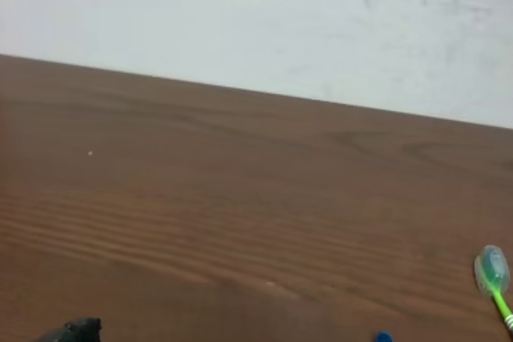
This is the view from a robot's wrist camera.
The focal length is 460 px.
Robot, how far are your fingertips from the toothbrush seen at (490, 265) (m)?

0.282

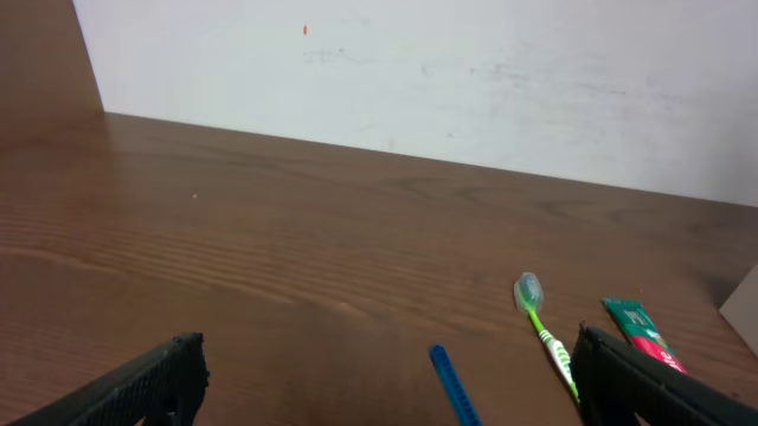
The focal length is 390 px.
Robot, how far are your fingertips from the toothpaste (m)?

0.335

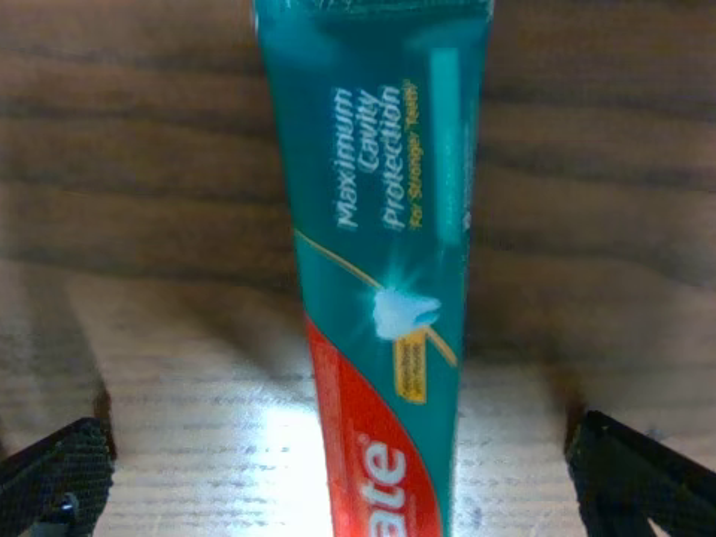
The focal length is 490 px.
Robot, how far are your fingertips from the toothpaste seen at (375, 61) (m)?

0.069

